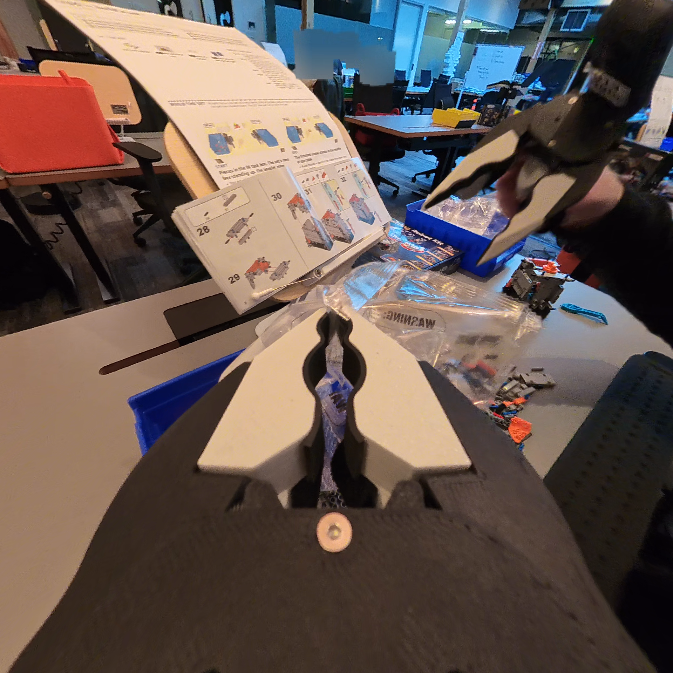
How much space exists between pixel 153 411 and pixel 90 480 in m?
0.118

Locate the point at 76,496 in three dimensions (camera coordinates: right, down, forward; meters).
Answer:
(-0.298, 0.183, 0.323)

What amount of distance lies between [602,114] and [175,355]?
0.603 meters

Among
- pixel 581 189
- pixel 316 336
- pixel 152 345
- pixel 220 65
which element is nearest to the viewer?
pixel 316 336

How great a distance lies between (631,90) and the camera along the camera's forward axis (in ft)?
0.707

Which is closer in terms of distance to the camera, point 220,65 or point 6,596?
point 6,596

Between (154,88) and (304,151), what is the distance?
18.8cm

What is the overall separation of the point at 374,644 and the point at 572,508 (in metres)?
0.442

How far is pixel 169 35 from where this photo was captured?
0.375 metres

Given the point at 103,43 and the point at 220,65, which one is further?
the point at 220,65

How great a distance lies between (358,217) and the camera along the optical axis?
0.467 meters

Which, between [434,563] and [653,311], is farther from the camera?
[653,311]

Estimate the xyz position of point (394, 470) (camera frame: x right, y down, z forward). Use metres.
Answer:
(0.013, 0.031, 0.065)

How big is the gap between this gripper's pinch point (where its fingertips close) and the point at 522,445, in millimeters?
413

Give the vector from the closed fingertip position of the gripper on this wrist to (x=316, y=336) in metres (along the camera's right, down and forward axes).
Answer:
(-0.008, 0.016, -0.045)

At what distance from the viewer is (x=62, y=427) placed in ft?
1.238

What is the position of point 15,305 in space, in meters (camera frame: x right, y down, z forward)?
(-1.767, -0.171, 1.557)

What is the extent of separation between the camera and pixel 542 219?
259 millimetres

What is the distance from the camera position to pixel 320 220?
406 millimetres

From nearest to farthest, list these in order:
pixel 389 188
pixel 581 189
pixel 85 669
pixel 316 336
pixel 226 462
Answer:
pixel 85 669
pixel 226 462
pixel 316 336
pixel 581 189
pixel 389 188

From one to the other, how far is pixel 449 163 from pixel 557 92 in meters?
3.429

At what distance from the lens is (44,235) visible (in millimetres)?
2089

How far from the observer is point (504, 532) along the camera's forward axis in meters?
0.052

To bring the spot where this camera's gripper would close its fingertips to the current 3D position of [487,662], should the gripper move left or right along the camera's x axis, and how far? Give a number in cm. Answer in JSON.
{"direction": "right", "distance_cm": 2.0}

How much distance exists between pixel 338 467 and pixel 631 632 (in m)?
0.341

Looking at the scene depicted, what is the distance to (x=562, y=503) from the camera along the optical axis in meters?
0.341

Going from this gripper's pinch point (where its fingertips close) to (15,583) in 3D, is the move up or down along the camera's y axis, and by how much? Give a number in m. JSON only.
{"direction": "down", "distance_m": 0.250}
